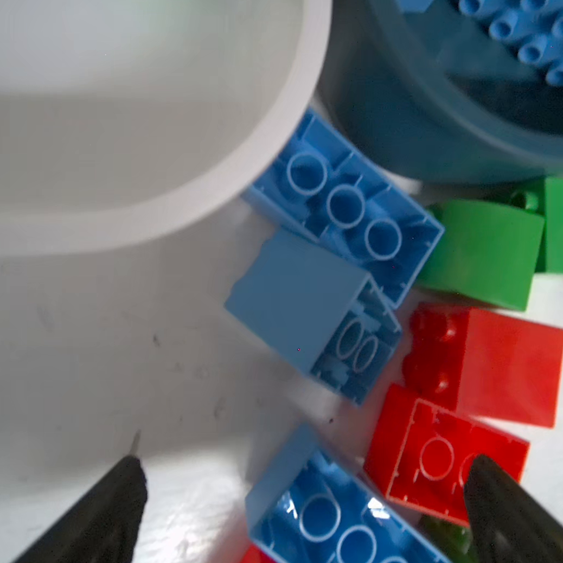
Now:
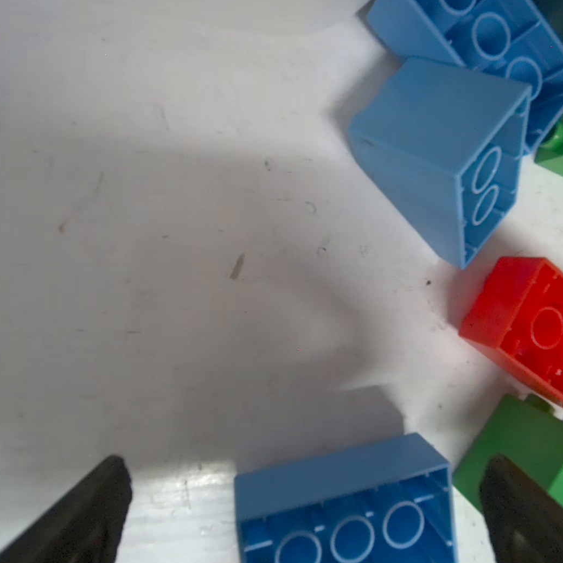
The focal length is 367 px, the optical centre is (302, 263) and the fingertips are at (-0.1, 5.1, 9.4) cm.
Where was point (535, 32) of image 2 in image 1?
[386, 195]
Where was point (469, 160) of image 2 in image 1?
[329, 337]
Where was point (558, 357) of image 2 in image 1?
[453, 481]
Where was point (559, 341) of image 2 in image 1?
[451, 468]
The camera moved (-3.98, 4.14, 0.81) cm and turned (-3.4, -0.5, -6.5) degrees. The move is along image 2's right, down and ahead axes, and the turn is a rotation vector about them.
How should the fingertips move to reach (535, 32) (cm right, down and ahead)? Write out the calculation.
Match in image 1: (386, 195)
Lens distortion: small
Without the rotation = (386, 195) rotated by (3.4, 0.5, 6.5) degrees = (399, 182)
Disparity in y = 182 − 32 = 150 px
Pixels from centre = 182 − 263 = -81 px
Depth = (focal length × move down − pixels from centre × move ahead) / disparity = (367 × 4.14 − (-81) × 0.81) / 150 = (1519.38 − (-65.61)) / 150 = 1584.99 / 150 = 10.6 cm
Right of the camera ≈ 6.7 cm
Down from the camera ≈ -6.2 cm
Offset = (right, down, depth) − fingertips = (6.7, -6.2, 10.6) − (-0.1, 5.1, 9.4) = (6.8, -11.3, 1.2) cm
Between the fingers? no
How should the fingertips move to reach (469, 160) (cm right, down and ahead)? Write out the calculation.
Match in image 1: (329, 337)
Lens distortion: small
Without the rotation = (329, 337) rotated by (3.4, 0.5, 6.5) degrees = (325, 317)
Disparity in y = 317 − 160 = 157 px
Pixels from centre = 317 − 263 = 54 px
Depth = (focal length × move down − pixels from centre × move ahead) / disparity = (367 × 4.14 − 54 × 0.81) / 157 = (1519.38 − 43.74) / 157 = 1475.64 / 157 = 9.4 cm
Right of the camera = (x − centre x) × depth / focal length = (469 − 302) × 9.4 / 367 = 4.3 cm
Down from the camera = (y − centre y) × depth / focal length = (160 − 263) × 9.4 / 367 = -2.6 cm
Offset = (right, down, depth) − fingertips = (4.3, -2.6, 9.4) − (-0.1, 5.1, 9.4) = (4.4, -7.7, 0.0) cm
Between the fingers? no
